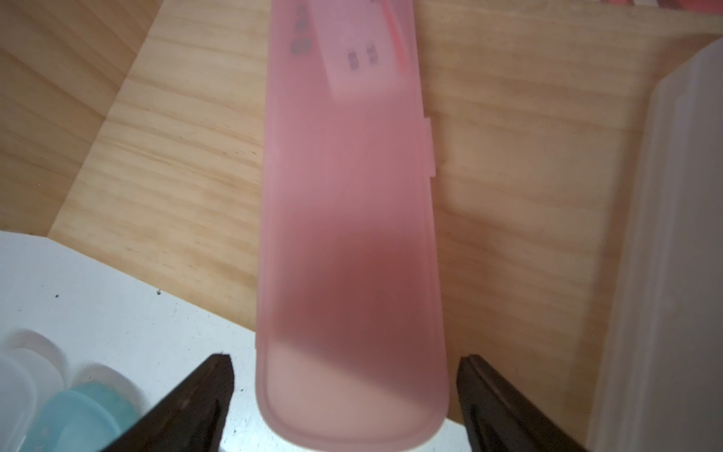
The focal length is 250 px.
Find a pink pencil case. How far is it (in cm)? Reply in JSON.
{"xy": [344, 196], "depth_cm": 11.2}
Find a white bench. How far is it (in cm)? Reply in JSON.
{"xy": [98, 293], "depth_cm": 21.3}
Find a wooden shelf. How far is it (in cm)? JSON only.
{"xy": [156, 156], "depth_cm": 14.9}
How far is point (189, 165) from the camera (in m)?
0.144
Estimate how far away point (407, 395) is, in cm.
9.4
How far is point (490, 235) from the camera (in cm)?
11.3
